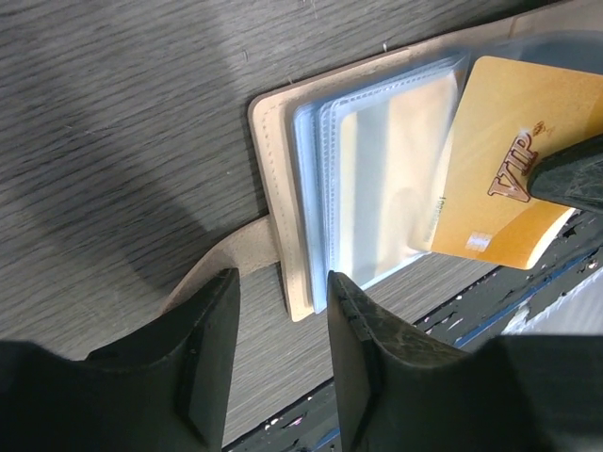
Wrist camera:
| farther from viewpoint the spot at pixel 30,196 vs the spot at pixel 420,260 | The spot at pixel 420,260 |
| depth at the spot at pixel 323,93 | 127mm |
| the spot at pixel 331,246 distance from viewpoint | 159mm |
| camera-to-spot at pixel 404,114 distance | 138mm |
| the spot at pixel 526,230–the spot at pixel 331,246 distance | 80mm |
